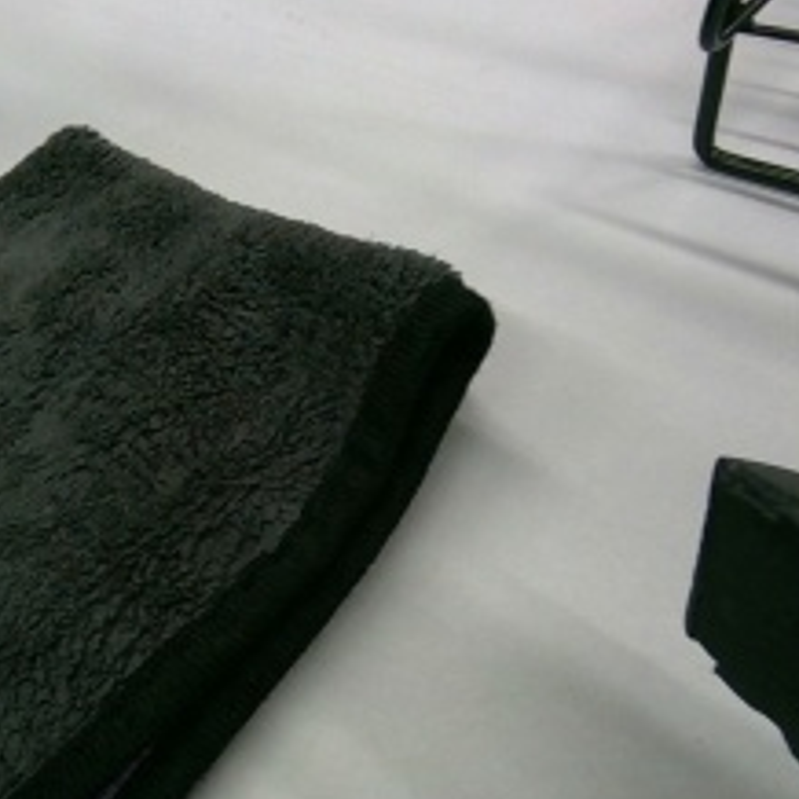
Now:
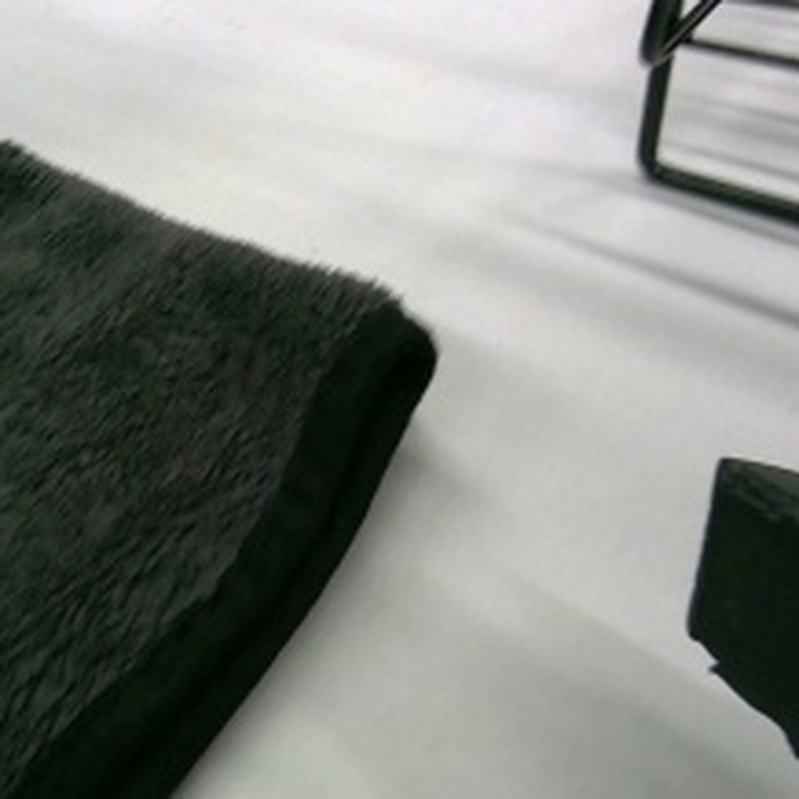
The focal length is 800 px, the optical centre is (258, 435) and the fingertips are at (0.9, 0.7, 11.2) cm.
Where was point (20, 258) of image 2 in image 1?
[90, 236]
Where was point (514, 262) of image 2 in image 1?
[569, 244]
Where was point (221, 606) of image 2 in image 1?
[284, 559]
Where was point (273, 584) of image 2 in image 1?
[334, 538]
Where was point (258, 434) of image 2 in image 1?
[321, 401]
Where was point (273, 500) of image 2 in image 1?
[335, 461]
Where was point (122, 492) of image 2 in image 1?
[190, 455]
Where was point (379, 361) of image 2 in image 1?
[439, 328]
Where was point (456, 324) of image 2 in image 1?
[512, 300]
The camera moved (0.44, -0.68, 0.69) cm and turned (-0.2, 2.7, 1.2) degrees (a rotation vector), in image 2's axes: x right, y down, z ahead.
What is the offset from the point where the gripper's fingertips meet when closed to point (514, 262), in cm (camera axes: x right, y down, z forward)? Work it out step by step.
In image 1: (569, 244)
Lens distortion: small
Without the rotation = (569, 244) rotated by (0.2, -2.7, -1.2) degrees = (523, 238)
Disparity in y = 238 - 262 = -24 px
Pixels from centre = 238 - 435 = -197 px
Depth = (focal length * move down - pixels from centre * move ahead) / disparity = (800 * (-0.68) - (-197) * 0.69) / (-24) = (-544 - (-135.93)) / (-24) = -408.07 / (-24) = 17.0 cm
Right of the camera = (x - centre x) * depth / focal length = (514 - 258) * 17.0 / 800 = 5.4 cm
Down from the camera = (y - centre y) * depth / focal length = (262 - 435) * 17.0 / 800 = -3.7 cm
Offset = (right, down, depth) - fingertips = (5.4, -3.7, 17.0) - (0.9, 0.7, 11.2) = (4.5, -4.4, 5.8) cm
If I closed now, would that point be between the fingertips? no
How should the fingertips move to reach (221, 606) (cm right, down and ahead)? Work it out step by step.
In image 1: (284, 559)
Lens distortion: small
Without the rotation = (284, 559) rotated by (0.2, -2.7, -1.2) degrees = (249, 556)
Disparity in y = 556 - 606 = -50 px
Pixels from centre = 556 - 435 = 121 px
Depth = (focal length * move down - pixels from centre * move ahead) / disparity = (800 * (-0.68) - 121 * 0.69) / (-50) = (-544 - 83.49) / (-50) = -627.49 / (-50) = 12.5 cm
Right of the camera = (x - centre x) * depth / focal length = (221 - 258) * 12.5 / 800 = -0.6 cm
Down from the camera = (y - centre y) * depth / focal length = (606 - 435) * 12.5 / 800 = 2.7 cm
Offset = (right, down, depth) - fingertips = (-0.6, 2.7, 12.5) - (0.9, 0.7, 11.2) = (-1.5, 2.0, 1.3) cm
If I closed now, would that point be between the fingertips? no
